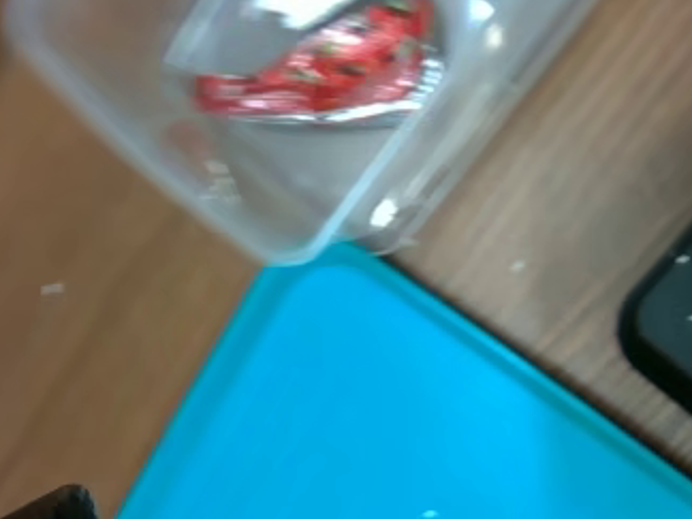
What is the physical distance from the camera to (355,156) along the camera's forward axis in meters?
0.38

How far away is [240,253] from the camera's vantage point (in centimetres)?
41.3

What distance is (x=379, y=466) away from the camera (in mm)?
382

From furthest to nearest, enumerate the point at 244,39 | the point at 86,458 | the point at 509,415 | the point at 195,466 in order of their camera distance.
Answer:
the point at 86,458 > the point at 195,466 > the point at 244,39 > the point at 509,415

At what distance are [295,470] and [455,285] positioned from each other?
0.14m

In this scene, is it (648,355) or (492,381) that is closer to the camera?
(648,355)

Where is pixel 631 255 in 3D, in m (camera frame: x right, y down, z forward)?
(0.141, -0.002, 0.329)

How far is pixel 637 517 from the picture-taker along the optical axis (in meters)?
0.33

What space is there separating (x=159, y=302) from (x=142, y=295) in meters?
0.01

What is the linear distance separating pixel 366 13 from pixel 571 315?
0.19m

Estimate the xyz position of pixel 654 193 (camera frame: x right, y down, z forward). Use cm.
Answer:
(15.1, -3.2, 32.4)

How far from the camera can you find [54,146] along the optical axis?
0.46m

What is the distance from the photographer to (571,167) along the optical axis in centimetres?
33.9

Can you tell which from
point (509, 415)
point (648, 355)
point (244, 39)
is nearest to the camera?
point (648, 355)

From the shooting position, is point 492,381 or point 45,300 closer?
point 492,381

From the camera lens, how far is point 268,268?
38.8cm

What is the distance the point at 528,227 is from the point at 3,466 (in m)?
0.38

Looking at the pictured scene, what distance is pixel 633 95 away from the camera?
1.067 feet

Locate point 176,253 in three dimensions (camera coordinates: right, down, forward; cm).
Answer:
(-10.0, -0.3, 42.9)

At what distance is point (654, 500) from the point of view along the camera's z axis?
0.33 metres

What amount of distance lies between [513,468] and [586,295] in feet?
0.32

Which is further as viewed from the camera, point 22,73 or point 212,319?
point 22,73

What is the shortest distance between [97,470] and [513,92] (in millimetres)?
347
